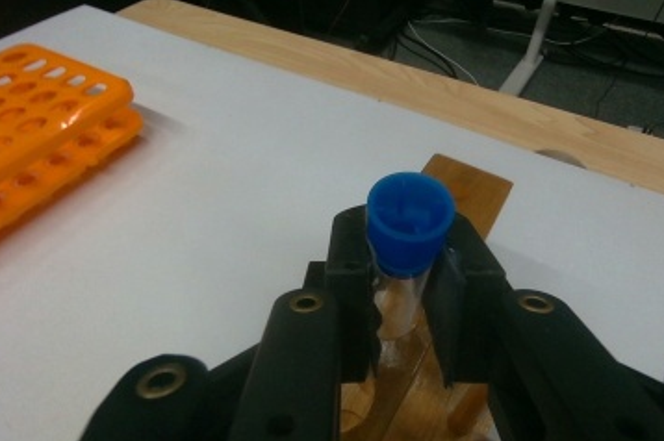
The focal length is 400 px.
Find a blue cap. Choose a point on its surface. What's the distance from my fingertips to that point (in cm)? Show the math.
Where the fingertips would meet: pixel (388, 243), depth ≈ 11.2 cm
Blue cap: pixel (410, 208), depth ≈ 7.9 cm
Ahead = object depth - fingertip depth = 7.9 - 11.2 = -3.3 cm
Right of the fingertips ≈ 0.2 cm
Down from the fingertips ≈ -0.9 cm
Distance = √(ahead² + right² + down²) = √((-3.3)² + 0.2² + (-0.9)²) = 3.4 cm
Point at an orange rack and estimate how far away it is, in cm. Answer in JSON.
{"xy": [51, 117], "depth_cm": 25.5}
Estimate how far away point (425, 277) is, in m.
0.09
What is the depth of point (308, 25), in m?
1.46
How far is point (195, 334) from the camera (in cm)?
21.1
